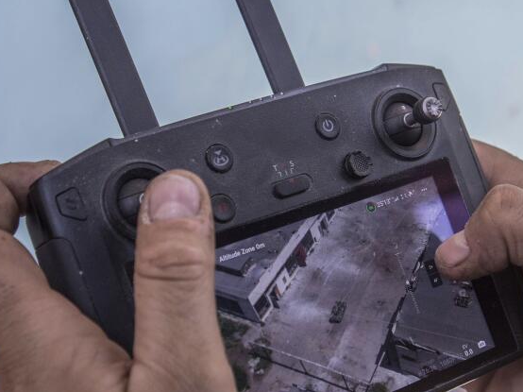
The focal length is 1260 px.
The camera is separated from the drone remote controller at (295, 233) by 0.492 meters.
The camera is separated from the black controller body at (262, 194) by 0.488 meters.
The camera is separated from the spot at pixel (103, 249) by 0.457 meters.
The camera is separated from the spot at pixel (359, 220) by 0.504 meters.
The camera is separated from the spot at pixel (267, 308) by 0.483 meters.
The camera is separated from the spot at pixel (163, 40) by 0.584 meters.
